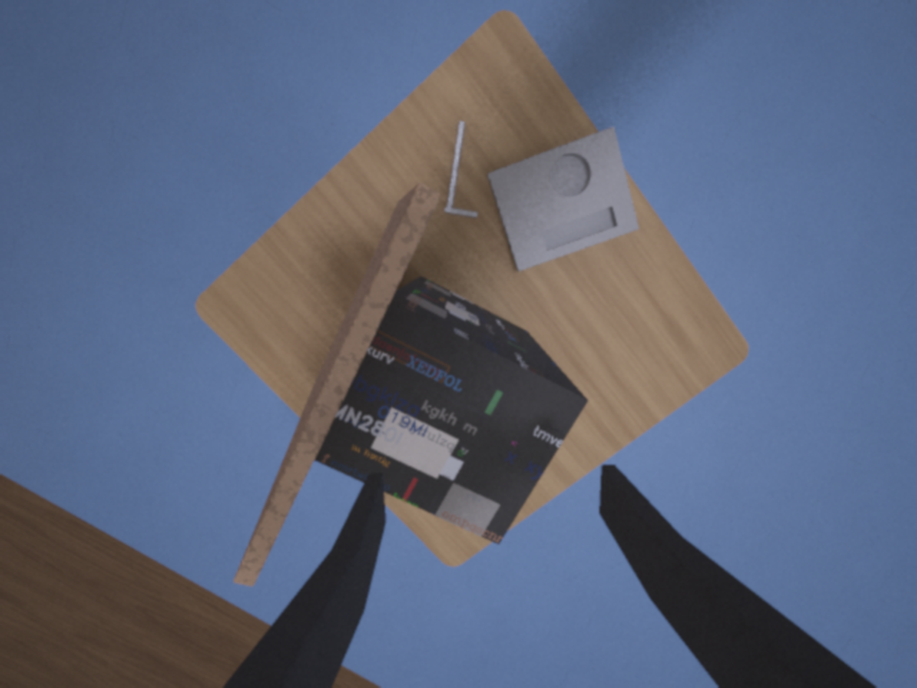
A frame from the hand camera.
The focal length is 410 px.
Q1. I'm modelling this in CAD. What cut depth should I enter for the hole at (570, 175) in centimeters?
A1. 0.7

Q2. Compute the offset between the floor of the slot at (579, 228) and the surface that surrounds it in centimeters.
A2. 0.6

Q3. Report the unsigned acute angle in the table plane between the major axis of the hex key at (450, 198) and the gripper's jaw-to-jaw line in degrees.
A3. 79

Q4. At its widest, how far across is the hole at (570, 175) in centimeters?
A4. 2.6

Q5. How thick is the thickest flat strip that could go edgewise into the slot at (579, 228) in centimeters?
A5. 1.3

